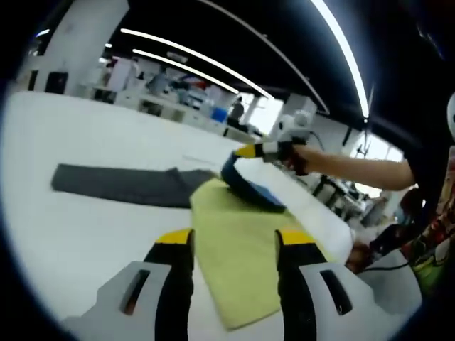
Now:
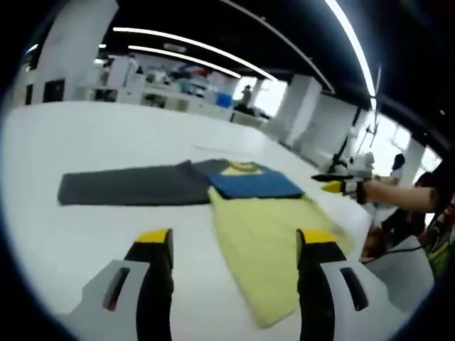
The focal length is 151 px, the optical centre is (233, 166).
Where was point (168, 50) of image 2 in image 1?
[171, 59]
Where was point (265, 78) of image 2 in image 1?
[262, 96]
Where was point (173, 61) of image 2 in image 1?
[174, 70]
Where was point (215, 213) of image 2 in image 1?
[194, 218]
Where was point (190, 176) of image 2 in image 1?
[175, 182]
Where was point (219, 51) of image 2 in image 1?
[219, 65]
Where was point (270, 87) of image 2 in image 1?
[266, 105]
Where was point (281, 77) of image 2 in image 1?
[277, 95]
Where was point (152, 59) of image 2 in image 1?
[154, 66]
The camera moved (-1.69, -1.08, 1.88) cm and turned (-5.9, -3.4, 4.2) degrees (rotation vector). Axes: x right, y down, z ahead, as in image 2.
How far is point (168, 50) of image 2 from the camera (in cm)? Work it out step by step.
In image 1: (171, 59)
Lens distortion: too large to triangulate
Estimated depth ≈ 416.1 cm
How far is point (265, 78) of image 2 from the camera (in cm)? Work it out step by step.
In image 1: (262, 96)
Lens distortion: too large to triangulate
Estimated depth ≈ 528.5 cm
